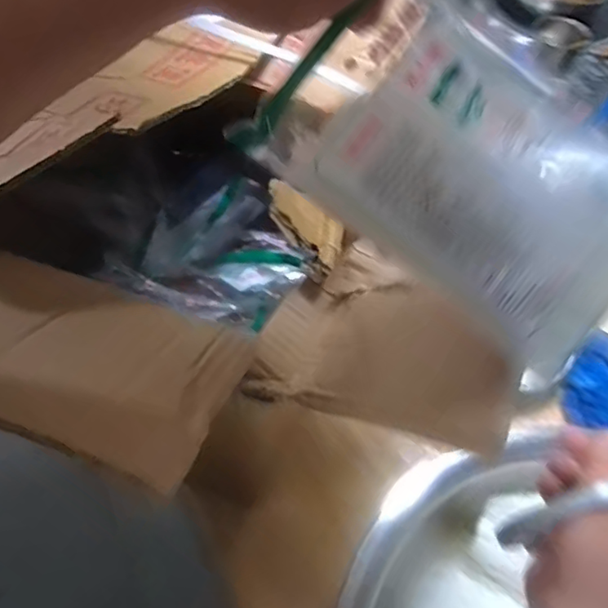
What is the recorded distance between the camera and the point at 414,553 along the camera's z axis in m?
0.68

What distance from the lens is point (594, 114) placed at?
1.57 metres

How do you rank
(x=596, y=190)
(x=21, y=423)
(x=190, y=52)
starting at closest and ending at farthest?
(x=21, y=423), (x=190, y=52), (x=596, y=190)

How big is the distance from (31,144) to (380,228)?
33.4 cm

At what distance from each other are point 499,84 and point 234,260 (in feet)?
1.46

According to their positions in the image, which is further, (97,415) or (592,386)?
(592,386)

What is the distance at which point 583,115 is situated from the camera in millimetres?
1586

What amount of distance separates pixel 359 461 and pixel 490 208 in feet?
1.72

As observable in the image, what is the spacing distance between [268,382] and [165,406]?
0.13 meters

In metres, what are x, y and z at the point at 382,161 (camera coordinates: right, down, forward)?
(0.041, -0.075, 0.298)

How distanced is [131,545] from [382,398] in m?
1.66

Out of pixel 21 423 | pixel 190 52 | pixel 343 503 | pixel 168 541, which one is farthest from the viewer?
pixel 168 541

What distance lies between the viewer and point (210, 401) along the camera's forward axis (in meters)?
0.33

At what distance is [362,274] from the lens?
1.470 ft

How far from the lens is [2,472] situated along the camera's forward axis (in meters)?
1.69

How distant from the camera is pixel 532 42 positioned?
1753 mm

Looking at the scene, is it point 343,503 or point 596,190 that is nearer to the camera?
point 343,503

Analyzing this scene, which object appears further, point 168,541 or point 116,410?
point 168,541

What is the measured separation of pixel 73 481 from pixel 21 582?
29.4cm

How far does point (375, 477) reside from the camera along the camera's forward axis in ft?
2.46

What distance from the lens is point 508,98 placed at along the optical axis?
32.0 cm

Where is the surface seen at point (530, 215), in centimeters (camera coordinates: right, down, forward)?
(68.1, -26.9, 175.9)

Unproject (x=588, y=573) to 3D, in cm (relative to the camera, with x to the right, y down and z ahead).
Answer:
(17.1, 16.1, 37.2)
